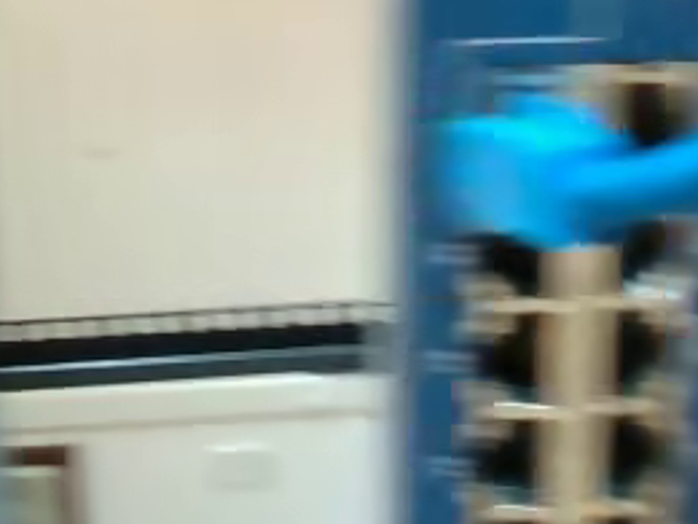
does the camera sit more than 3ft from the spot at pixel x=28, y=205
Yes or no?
yes
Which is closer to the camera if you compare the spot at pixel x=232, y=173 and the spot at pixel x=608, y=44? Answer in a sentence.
Measured from the camera, the closer of the spot at pixel x=232, y=173 and the spot at pixel x=608, y=44 is the spot at pixel x=608, y=44.
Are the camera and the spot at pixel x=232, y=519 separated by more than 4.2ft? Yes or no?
yes
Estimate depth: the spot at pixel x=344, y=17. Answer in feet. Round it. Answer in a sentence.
Measured from the camera, the spot at pixel x=344, y=17 is 7ft away.
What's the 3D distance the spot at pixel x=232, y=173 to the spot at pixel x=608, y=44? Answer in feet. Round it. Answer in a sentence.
The segment joining the spot at pixel x=232, y=173 and the spot at pixel x=608, y=44 has a length of 7ft.
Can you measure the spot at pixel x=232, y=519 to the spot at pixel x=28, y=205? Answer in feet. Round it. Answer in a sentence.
From the spot at pixel x=232, y=519 to the spot at pixel x=28, y=205 it is 2ft.
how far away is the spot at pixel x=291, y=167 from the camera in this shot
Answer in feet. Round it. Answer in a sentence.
The spot at pixel x=291, y=167 lies at roughly 8ft from the camera.
